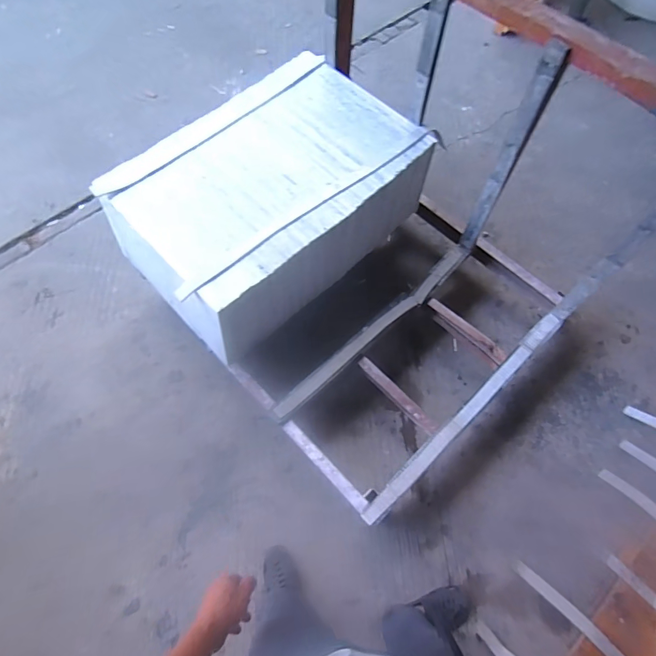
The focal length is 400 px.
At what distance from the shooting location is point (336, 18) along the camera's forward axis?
4.440 feet

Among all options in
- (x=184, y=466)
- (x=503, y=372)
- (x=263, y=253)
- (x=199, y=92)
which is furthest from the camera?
(x=199, y=92)

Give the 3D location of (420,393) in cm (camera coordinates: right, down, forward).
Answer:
(34.6, 24.4, 145.4)

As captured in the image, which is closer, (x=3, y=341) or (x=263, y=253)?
(x=263, y=253)

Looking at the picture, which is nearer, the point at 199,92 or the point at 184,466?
the point at 184,466

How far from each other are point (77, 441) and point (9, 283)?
0.81 meters

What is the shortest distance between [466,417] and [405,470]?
24.9cm

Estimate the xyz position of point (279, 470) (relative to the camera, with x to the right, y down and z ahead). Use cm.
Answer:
(-15.9, 49.0, 138.4)

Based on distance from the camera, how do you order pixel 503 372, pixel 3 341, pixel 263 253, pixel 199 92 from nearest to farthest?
pixel 263 253
pixel 503 372
pixel 3 341
pixel 199 92

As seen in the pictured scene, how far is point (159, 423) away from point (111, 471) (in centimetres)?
22.1

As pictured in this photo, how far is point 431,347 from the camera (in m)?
1.49

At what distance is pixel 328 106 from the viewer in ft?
4.51

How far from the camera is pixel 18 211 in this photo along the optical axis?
1962 mm

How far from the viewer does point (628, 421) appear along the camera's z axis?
1373 millimetres

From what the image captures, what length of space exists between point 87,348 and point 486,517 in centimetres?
162.6

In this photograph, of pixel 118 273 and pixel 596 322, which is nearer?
pixel 596 322

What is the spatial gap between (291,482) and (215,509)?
0.27 m

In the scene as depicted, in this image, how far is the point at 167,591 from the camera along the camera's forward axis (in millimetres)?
1302

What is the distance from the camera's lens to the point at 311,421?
1419 millimetres

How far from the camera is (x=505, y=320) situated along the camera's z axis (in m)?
1.59

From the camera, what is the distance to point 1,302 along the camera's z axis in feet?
5.87

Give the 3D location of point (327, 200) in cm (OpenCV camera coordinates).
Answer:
(0.4, -37.7, 122.0)

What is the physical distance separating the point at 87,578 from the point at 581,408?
177.9 cm
